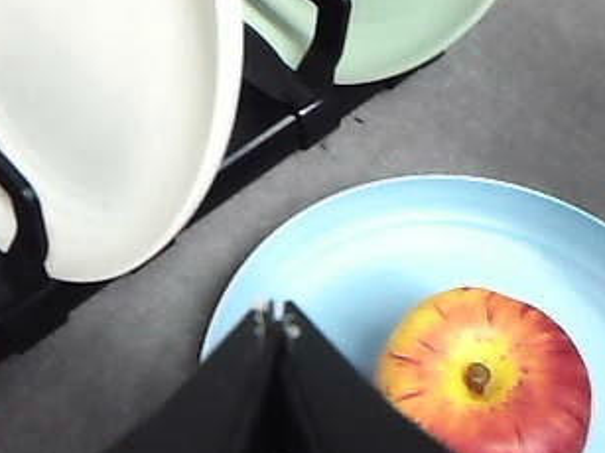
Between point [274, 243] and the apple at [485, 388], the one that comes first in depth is the apple at [485, 388].
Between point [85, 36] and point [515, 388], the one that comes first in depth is point [515, 388].
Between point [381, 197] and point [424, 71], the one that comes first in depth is point [381, 197].
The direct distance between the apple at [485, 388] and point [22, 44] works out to 22.3 centimetres.
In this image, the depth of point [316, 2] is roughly 38.1 centimetres.
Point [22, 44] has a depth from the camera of 35.6 centimetres.
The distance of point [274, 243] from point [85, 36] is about 10.9 centimetres.
